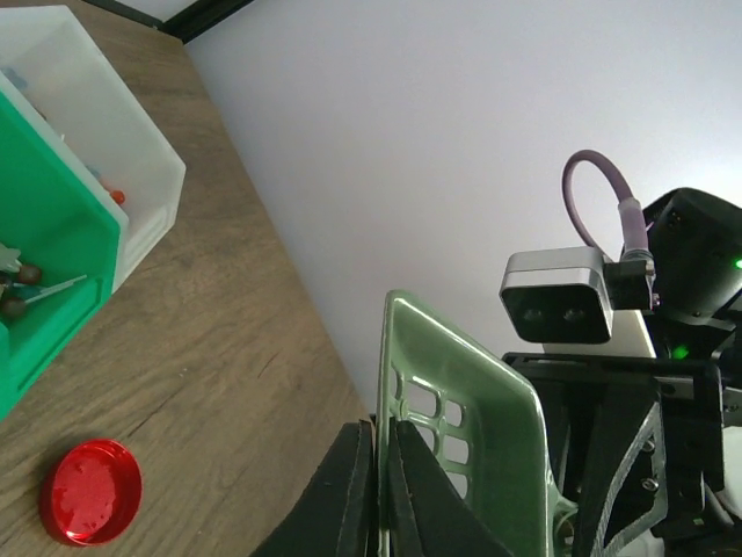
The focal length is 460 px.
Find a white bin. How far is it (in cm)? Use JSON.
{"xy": [52, 60], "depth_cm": 35.1}
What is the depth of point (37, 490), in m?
0.27
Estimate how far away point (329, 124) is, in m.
0.72
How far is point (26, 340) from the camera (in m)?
0.25
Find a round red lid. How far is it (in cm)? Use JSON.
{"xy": [91, 492], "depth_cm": 29.8}
